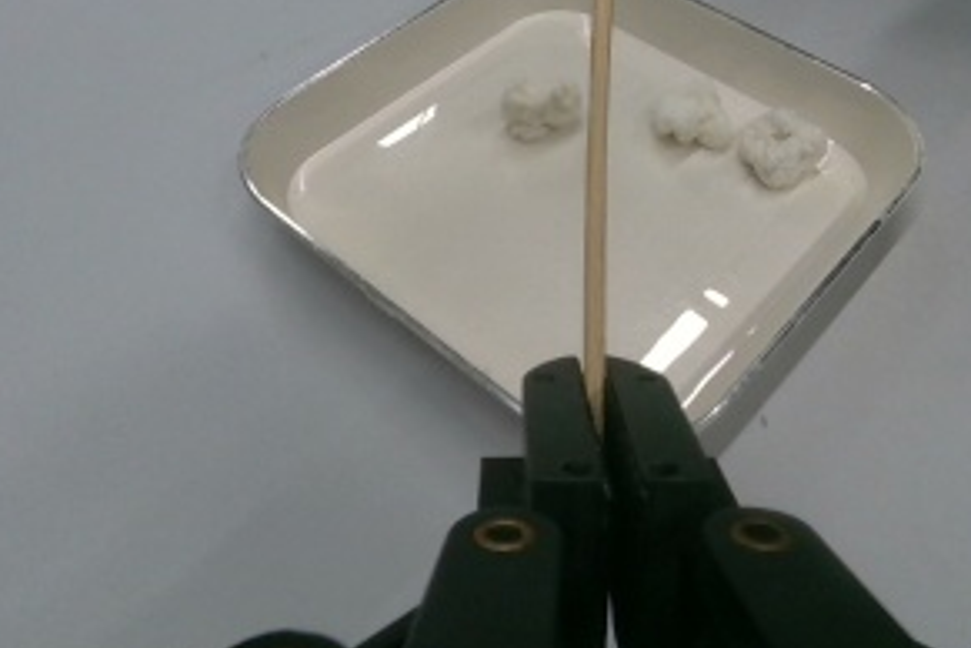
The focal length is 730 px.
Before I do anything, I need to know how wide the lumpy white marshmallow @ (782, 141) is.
2.2 cm.
